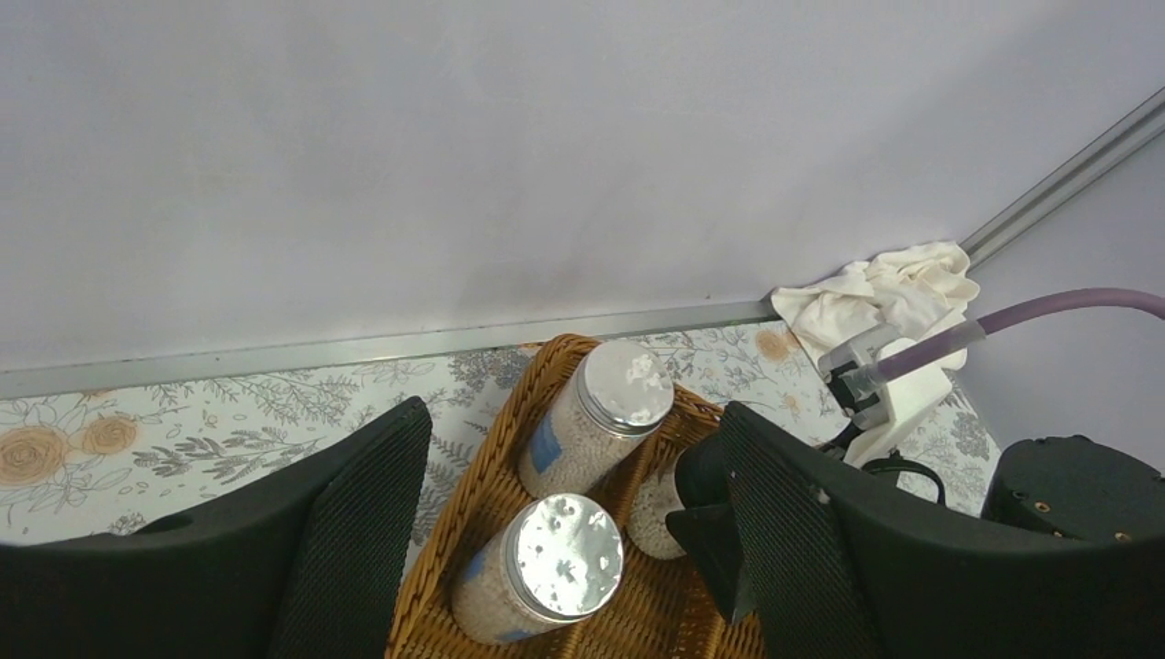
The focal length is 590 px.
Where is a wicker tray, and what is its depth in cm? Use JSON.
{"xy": [657, 621], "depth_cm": 42.8}
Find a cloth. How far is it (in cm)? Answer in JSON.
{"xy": [908, 288], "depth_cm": 66.9}
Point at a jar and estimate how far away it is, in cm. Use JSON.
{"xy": [540, 580], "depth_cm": 26.8}
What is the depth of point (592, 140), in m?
0.38
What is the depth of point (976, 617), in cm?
5.5
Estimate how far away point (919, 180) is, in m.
0.56
